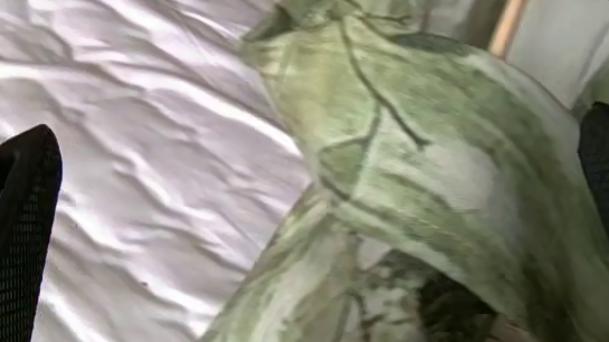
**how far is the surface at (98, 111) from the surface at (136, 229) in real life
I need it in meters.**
roughly 0.125 meters

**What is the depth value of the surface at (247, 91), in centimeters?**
Depth: 67.2 centimeters.

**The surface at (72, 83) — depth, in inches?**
Roughly 24.4 inches from the viewpoint.

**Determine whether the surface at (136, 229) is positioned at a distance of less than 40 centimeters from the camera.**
No

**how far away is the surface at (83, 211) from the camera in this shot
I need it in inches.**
That's 21.3 inches.

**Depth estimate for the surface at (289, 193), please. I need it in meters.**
Its depth is about 0.600 meters.

